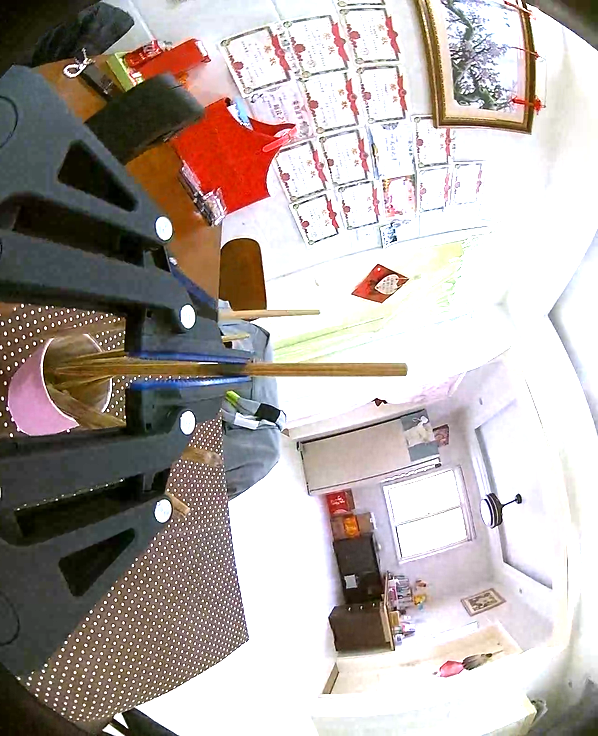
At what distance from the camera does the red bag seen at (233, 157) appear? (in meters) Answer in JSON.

{"result_m": 0.67}

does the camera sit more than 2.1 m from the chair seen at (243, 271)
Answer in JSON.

{"result": false}

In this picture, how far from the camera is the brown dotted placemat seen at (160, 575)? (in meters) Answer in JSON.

{"result_m": 0.25}

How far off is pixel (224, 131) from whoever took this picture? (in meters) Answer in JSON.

{"result_m": 0.58}

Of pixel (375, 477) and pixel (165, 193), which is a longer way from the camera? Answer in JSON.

{"result": "pixel (375, 477)"}

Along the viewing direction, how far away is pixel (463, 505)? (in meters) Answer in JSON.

{"result_m": 3.25}

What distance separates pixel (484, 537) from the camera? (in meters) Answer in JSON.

{"result_m": 2.91}

